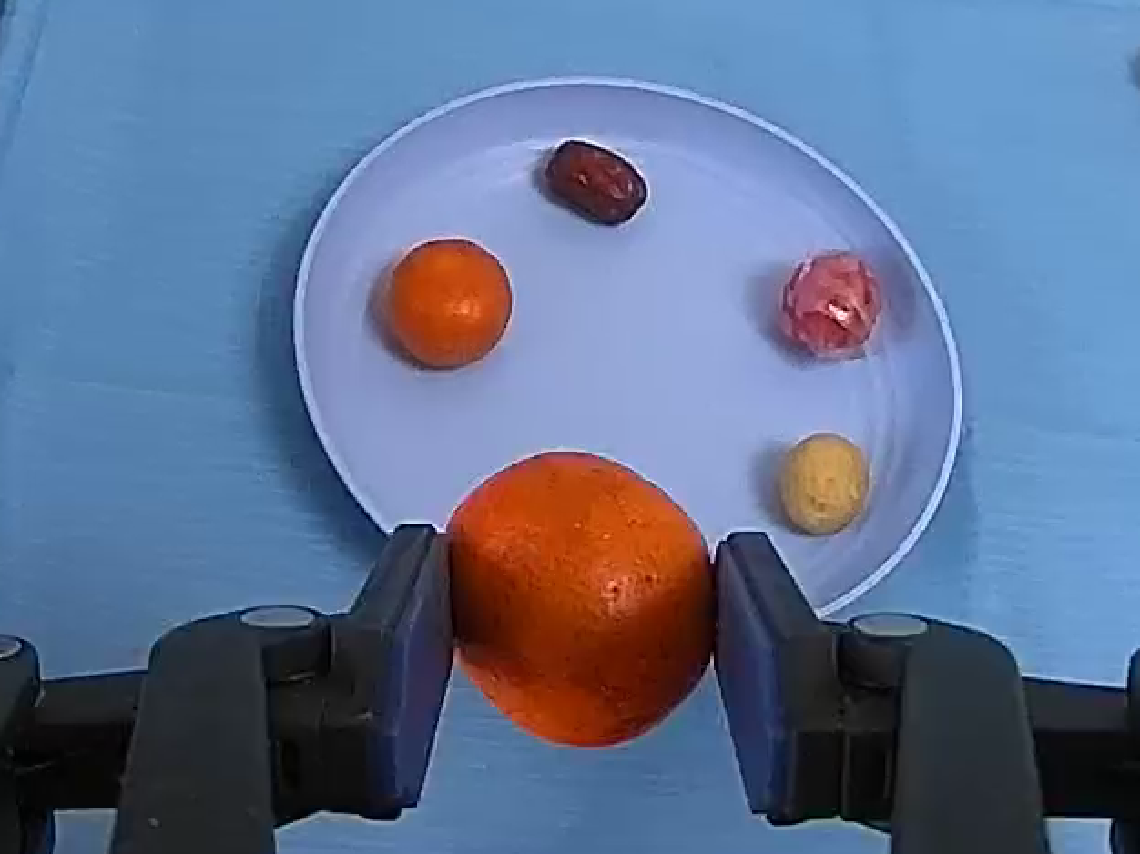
To check whether a tray fits between them, you run a ruler from the small yellowish round fruit near <822, 479> toward the dark red date. Which way in the picture does it point, left or right?
Left

Which would a vertical shutter slit moving right-to-left across the frame expose last, the small yellowish round fruit near <822, 479> or the dark red date?
The dark red date

With image rows numbered from the top starting at zero, is the row number of the small yellowish round fruit near <822, 479> larger than that of the dark red date?
Yes

In a top-to-bottom list of what's in the photo, would the dark red date be placed ahead of the small yellowish round fruit near <822, 479>?
Yes

